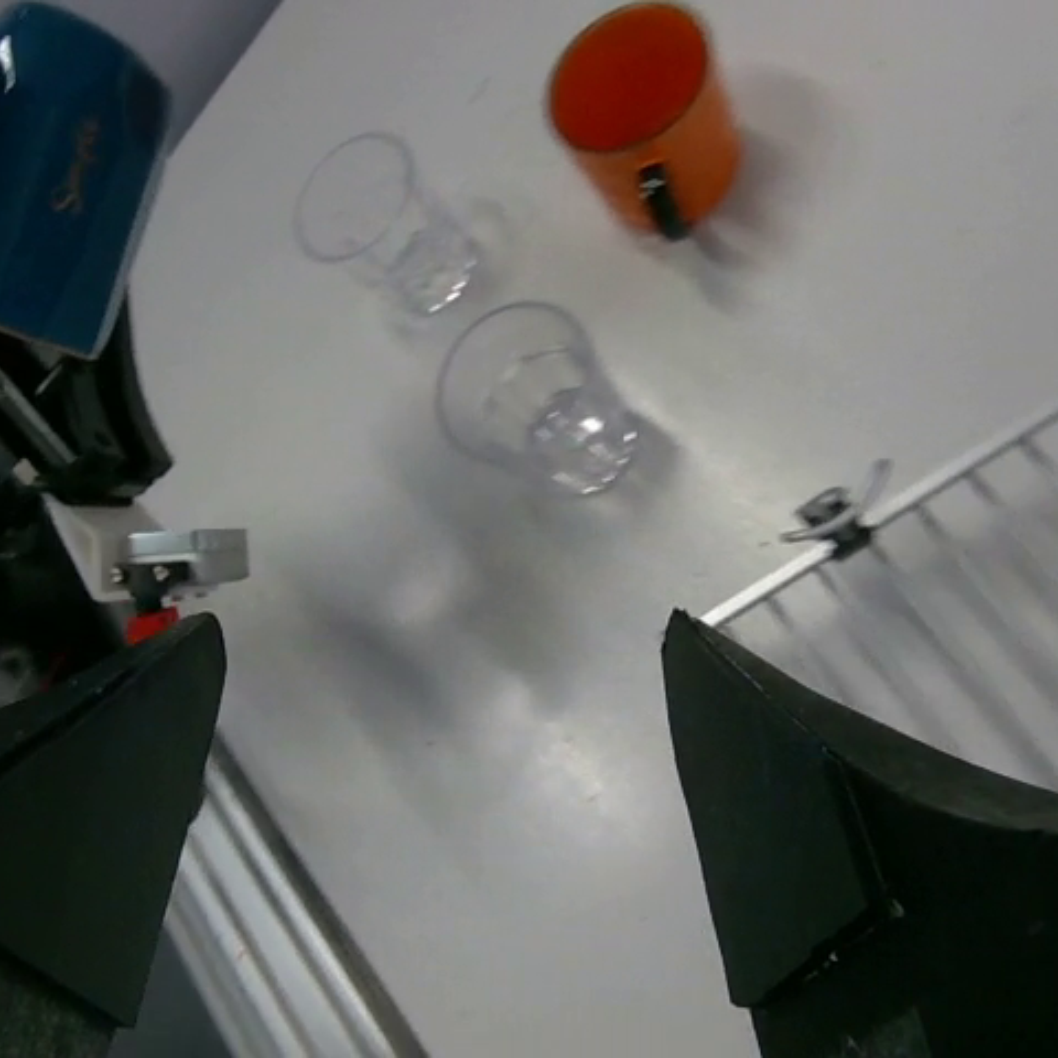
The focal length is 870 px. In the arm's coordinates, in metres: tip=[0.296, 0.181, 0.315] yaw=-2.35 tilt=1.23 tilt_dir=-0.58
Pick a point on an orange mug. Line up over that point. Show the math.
Orange mug: at (638, 104)
Where the gripper would land: (782, 733)
Gap right in the picture: about -0.040 m
Gap up in the picture: about 0.350 m
Picture right, in the arm's axes = (cos(yaw), sin(yaw)) = (cos(-2.35), sin(-2.35)) = (-0.703, -0.711)
Picture up, in the arm's axes = (-sin(yaw), cos(yaw)) = (0.711, -0.703)
Move = gap right * picture right + gap up * picture up = -0.040 * (-0.703, -0.711) + 0.350 * (0.711, -0.703) = (0.277, -0.218) m
New position = tip + move = (0.296, 0.181) + (0.277, -0.218) = (0.573, -0.037) m
Distance to move = sqrt(0.277^2 + (-0.218)^2) = 0.352 m
Lined up before the move (within 0.02 m)? 0.352 >= 0.02, so no
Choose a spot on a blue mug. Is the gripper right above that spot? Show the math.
Blue mug: at (25, 192)
Where the gripper would land: (782, 733)
Gap right in the picture: about -0.181 m
Gap up in the picture: about 0.171 m
Picture right, in the arm's axes = (cos(yaw), sin(yaw)) = (cos(-2.35), sin(-2.35)) = (-0.703, -0.711)
Picture up, in the arm's axes = (-sin(yaw), cos(yaw)) = (0.711, -0.703)
Move = gap right * picture right + gap up * picture up = -0.181 * (-0.703, -0.711) + 0.171 * (0.711, -0.703) = (0.249, 0.008) m
New position = tip + move = (0.296, 0.181) + (0.249, 0.008) = (0.545, 0.189) m
Distance to move = sqrt(0.249^2 + 0.008^2) = 0.249 m
Lined up (within 0.02 m)? 0.249 >= 0.02, so no
